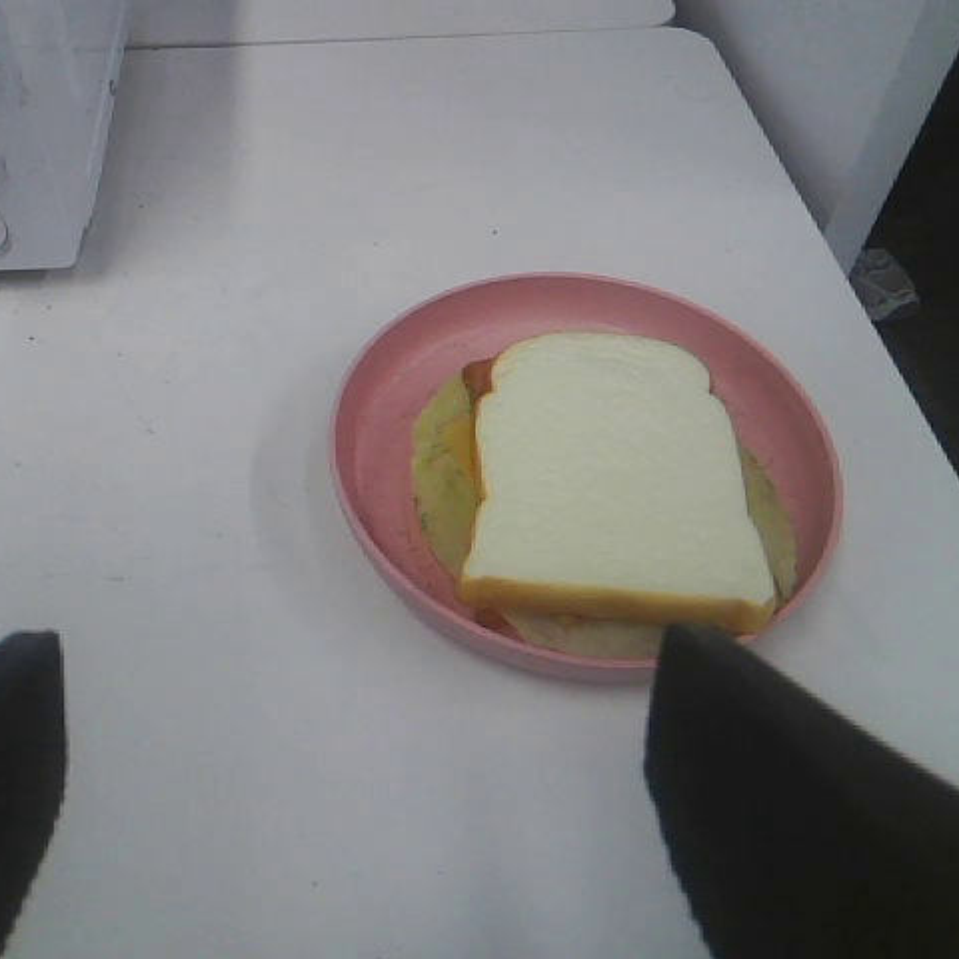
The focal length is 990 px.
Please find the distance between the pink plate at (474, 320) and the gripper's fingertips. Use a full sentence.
Distance from the claw tips to the pink plate is estimated at 14.9 in.

